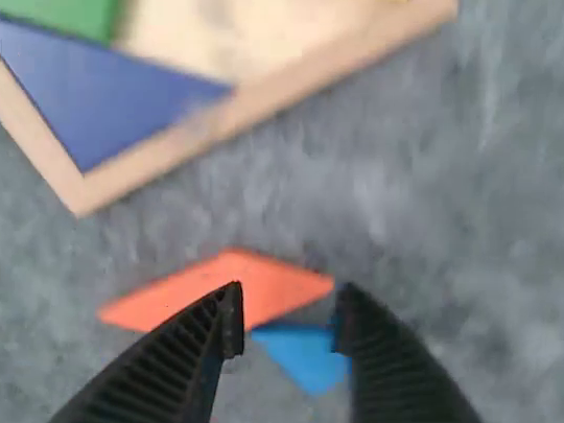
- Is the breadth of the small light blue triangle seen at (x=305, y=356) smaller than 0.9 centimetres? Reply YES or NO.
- NO
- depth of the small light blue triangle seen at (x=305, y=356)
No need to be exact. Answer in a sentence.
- In this image, the depth of the small light blue triangle seen at (x=305, y=356) is roughly 17 centimetres.
